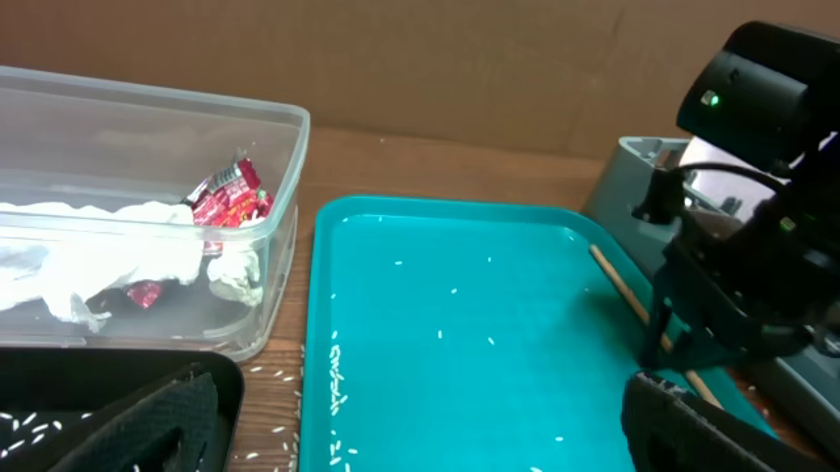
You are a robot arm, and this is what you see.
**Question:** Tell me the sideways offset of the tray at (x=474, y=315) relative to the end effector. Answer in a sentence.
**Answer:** The lateral move that lines the hand up with the tray at (x=474, y=315) is 4 cm to the right.

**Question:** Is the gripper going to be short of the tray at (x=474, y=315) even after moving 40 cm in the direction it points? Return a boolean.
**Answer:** false

